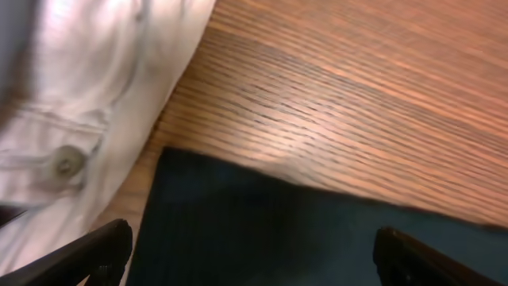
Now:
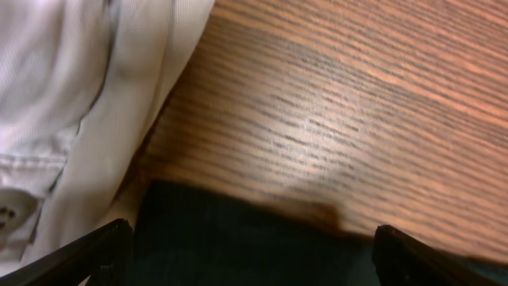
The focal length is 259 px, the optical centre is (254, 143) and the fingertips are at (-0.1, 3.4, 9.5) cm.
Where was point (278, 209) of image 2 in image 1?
[258, 169]
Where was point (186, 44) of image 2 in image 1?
[189, 45]
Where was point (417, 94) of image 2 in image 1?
[360, 83]
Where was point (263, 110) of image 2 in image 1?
[246, 96]
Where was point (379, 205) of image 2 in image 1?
[333, 166]
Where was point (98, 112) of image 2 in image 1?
[129, 96]
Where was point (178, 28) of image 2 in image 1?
[183, 34]
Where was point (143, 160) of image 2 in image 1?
[157, 134]
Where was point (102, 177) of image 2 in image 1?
[133, 140]
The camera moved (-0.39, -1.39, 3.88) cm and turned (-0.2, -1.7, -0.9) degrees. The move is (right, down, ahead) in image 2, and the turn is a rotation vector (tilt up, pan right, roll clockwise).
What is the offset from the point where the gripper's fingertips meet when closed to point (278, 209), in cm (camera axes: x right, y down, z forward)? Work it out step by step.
Same point in image 1: (258, 169)
Lens distortion: small
Without the rotation = (258, 169) rotated by (0.2, 1.7, 0.9) degrees = (265, 168)
Disparity in y = 168 - 209 = -41 px
Pixels from centre = 168 - 143 = 25 px
Depth = (focal length * move down - pixels from centre * move ahead) / disparity = (259 * (-1.39) - 25 * 3.88) / (-41) = (-360.01 - 97) / (-41) = -457.01 / (-41) = 11.1 cm
Right of the camera = (x - centre x) * depth / focal length = (278 - 254) * 11.1 / 259 = 1.0 cm
Down from the camera = (y - centre y) * depth / focal length = (209 - 143) * 11.1 / 259 = 2.8 cm
Offset = (right, down, depth) - fingertips = (1.0, 2.8, 11.1) - (-0.1, 3.4, 9.5) = (1.1, -0.6, 1.6) cm
Between the fingers? no
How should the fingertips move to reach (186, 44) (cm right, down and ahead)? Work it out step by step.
Same point in image 1: (189, 45)
Lens distortion: small, but the shift is too small to rely on once the turn is undone
Depth by eye: about 8.9 cm
Right of the camera = (x - centre x) * depth / focal length = (186 - 254) * 8.9 / 259 = -2.3 cm
Down from the camera = (y - centre y) * depth / focal length = (44 - 143) * 8.9 / 259 = -3.4 cm
Offset = (right, down, depth) - fingertips = (-2.3, -3.4, 8.9) - (-0.1, 3.4, 9.5) = (-2.2, -6.8, -0.6) cm
Between the fingers? no
